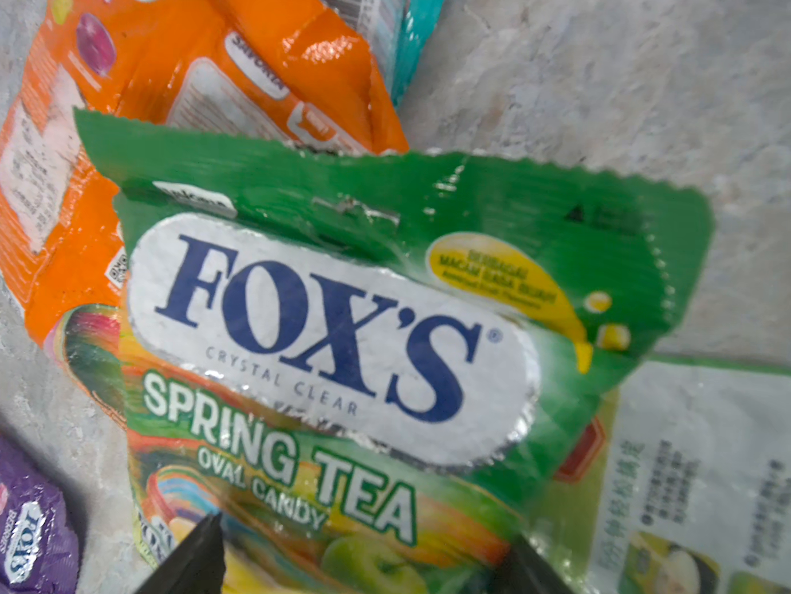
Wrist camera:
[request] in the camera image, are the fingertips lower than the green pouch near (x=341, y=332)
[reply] yes
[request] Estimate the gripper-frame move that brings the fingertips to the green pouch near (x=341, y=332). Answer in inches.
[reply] 0.2 inches left, 2.0 inches up, 0.3 inches forward
